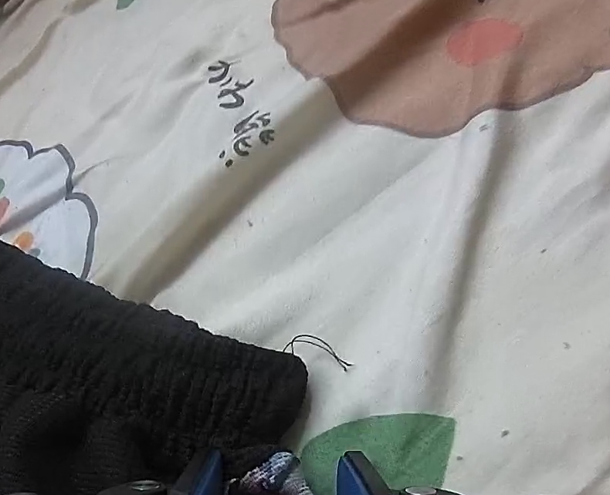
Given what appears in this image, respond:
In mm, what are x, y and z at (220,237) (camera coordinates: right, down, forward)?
(-33, -4, 222)

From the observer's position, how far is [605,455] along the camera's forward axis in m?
0.14

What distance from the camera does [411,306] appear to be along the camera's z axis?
18.1 cm

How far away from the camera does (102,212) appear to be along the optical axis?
25.3 centimetres

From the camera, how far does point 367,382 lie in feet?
0.56

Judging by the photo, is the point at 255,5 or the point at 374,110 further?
the point at 255,5

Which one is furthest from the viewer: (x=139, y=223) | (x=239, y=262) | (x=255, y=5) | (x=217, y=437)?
(x=255, y=5)

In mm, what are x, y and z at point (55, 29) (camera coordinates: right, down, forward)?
(-192, -177, 398)

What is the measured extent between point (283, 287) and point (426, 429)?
7.3 cm

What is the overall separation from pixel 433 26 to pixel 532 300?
144 mm

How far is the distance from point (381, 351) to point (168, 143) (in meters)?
0.15

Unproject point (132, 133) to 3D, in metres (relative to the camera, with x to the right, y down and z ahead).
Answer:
(-0.086, -0.060, 0.279)

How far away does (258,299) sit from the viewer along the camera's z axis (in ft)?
0.67

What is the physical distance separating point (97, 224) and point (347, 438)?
0.15m

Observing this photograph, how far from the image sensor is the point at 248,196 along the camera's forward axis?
0.23m

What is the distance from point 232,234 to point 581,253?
0.13 m

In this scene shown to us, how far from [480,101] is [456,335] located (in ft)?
0.33

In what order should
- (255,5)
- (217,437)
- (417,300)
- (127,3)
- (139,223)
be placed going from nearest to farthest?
(217,437) < (417,300) < (139,223) < (255,5) < (127,3)

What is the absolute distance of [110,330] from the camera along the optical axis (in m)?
0.17

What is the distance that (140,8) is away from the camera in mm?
361

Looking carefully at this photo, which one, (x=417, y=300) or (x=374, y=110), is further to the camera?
(x=374, y=110)

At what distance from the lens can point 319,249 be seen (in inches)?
8.11

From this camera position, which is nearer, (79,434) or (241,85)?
(79,434)
